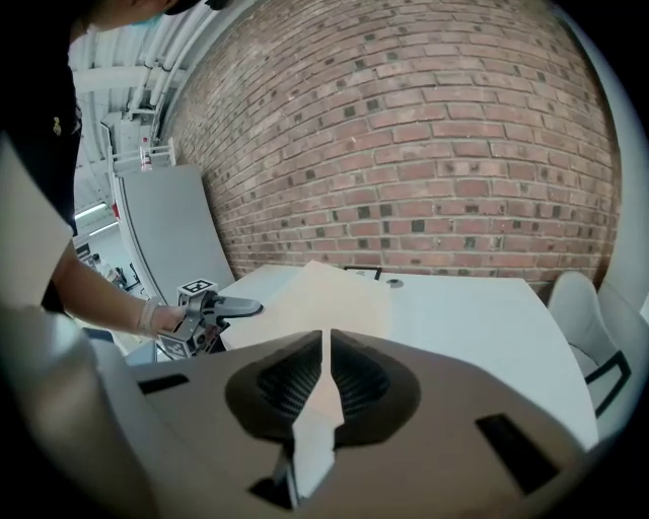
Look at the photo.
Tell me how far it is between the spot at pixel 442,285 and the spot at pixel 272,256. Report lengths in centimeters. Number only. 81.5
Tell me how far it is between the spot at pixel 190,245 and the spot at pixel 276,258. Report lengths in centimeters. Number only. 58.3
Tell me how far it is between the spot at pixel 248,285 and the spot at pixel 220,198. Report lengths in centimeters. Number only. 66.0
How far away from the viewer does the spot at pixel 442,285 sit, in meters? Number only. 0.417
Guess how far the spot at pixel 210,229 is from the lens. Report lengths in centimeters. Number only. 90.4
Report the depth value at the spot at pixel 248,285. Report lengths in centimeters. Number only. 69.9
